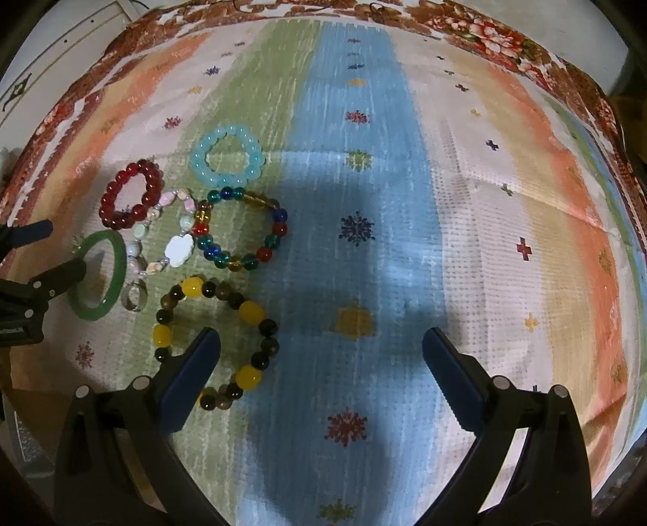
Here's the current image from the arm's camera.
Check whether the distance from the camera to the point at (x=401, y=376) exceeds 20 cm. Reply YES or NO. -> NO
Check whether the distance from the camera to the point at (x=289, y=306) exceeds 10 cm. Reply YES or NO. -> YES
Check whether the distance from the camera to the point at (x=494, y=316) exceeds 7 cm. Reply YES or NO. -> YES
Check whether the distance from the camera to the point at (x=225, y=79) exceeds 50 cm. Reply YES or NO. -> NO
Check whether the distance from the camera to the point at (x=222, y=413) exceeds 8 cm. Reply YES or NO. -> YES
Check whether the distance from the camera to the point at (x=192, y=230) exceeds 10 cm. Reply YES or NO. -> YES
